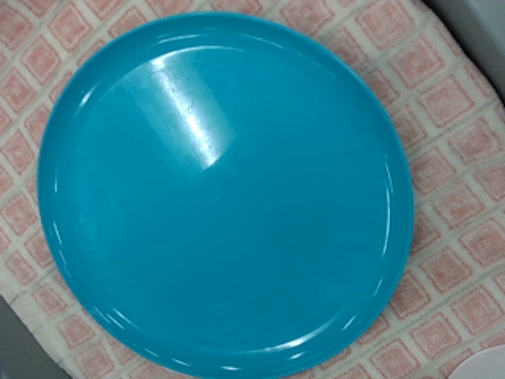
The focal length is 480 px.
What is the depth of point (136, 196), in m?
0.236
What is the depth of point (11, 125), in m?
0.245
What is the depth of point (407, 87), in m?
0.208
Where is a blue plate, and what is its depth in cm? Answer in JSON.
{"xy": [224, 188], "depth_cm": 22.7}
